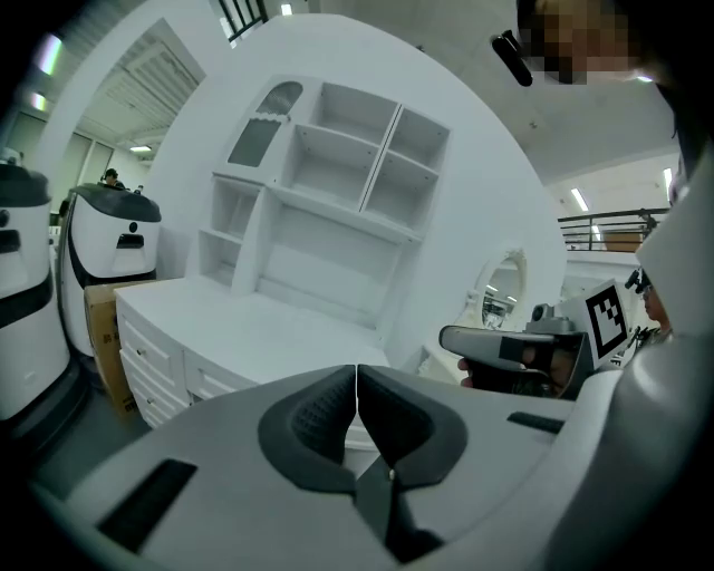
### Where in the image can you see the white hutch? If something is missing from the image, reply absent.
334,190

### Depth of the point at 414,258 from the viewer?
~75.3 cm

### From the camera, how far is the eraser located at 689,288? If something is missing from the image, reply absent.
absent

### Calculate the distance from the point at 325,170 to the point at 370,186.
~40.1 cm

